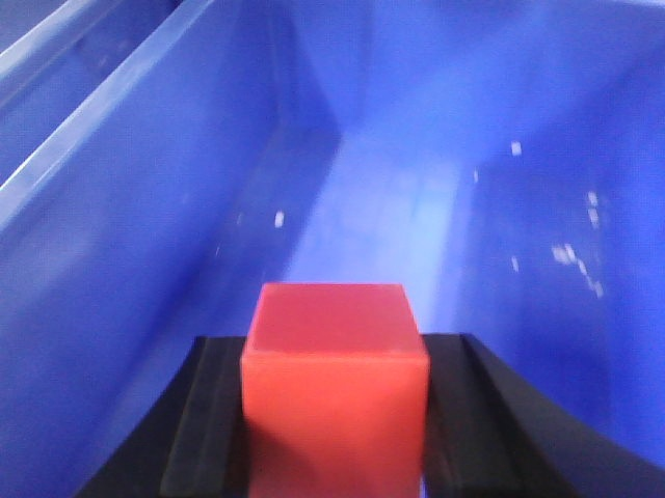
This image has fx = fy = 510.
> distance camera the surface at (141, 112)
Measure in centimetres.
29.8 cm.
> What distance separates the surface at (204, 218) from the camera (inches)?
15.8 in.
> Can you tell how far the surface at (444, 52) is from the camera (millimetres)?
425 mm.
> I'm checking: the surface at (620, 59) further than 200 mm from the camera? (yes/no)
Yes.
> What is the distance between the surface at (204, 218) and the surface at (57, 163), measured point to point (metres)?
0.160 m.
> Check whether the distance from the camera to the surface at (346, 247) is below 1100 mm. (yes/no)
Yes.
